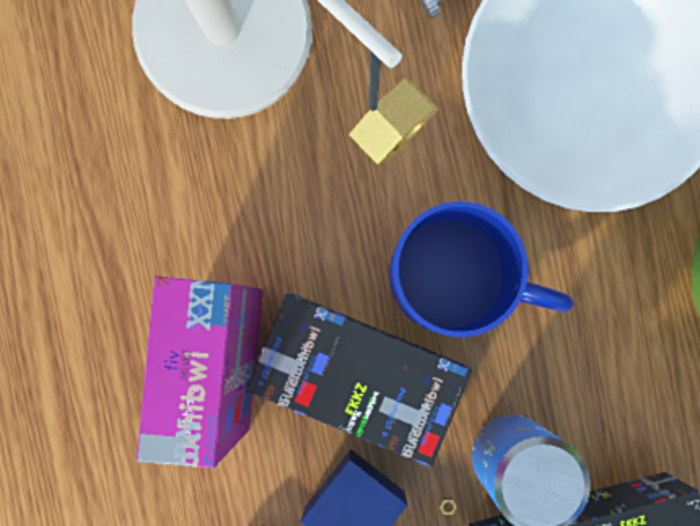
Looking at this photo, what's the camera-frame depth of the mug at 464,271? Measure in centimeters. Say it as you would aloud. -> Seventy-three centimetres
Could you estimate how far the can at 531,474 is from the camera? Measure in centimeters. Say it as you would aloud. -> Sixty centimetres
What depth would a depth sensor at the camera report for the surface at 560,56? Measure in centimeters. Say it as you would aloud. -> Seventy-four centimetres
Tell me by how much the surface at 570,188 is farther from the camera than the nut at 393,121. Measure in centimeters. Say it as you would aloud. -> Twenty-seven centimetres
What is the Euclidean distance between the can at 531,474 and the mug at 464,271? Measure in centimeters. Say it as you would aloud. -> Seventeen centimetres
